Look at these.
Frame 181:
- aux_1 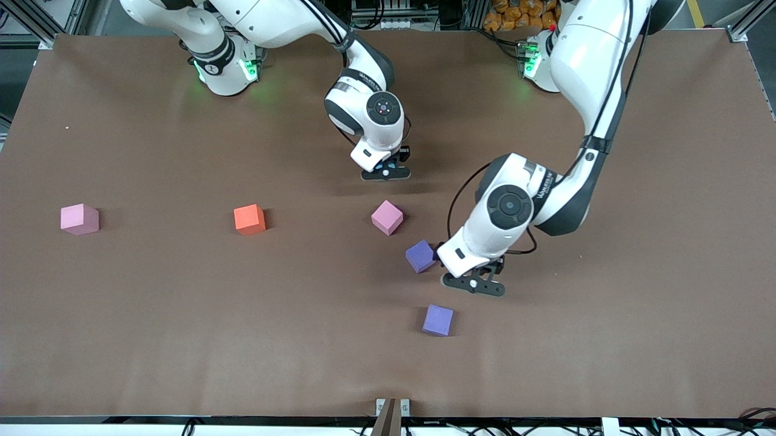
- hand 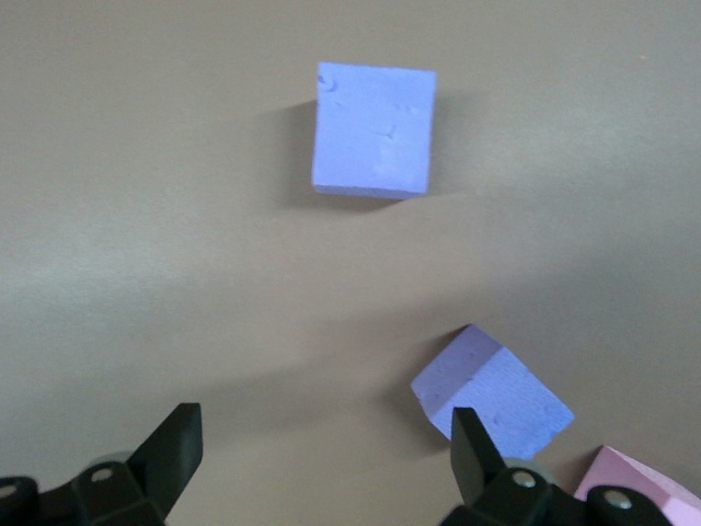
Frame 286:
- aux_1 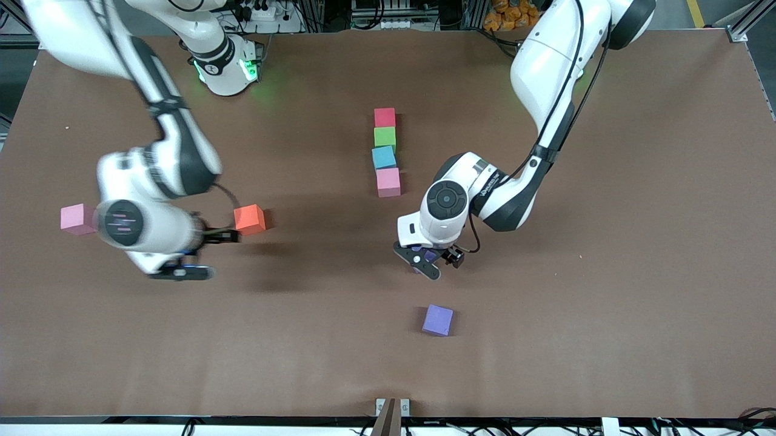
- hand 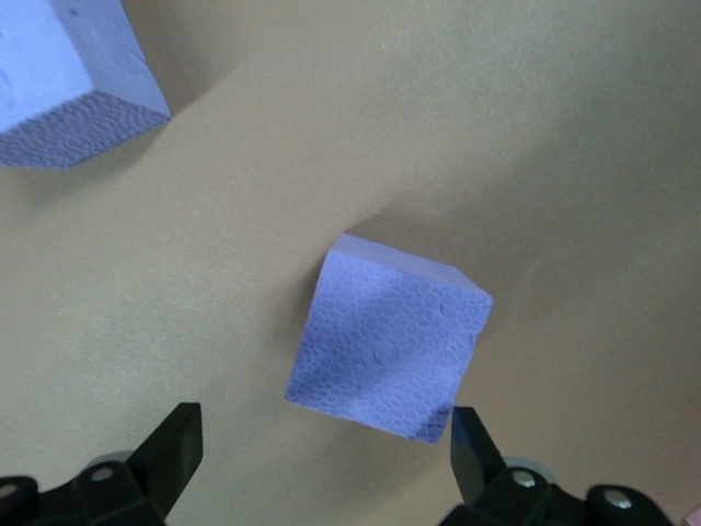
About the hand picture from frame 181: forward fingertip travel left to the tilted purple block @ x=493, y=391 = 6 centimeters.
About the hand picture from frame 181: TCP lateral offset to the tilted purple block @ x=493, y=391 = Right 9 centimeters.
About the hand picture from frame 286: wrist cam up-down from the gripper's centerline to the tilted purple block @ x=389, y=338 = Up 4 centimeters.
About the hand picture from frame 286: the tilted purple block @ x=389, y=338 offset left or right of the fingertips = Right 2 centimeters.
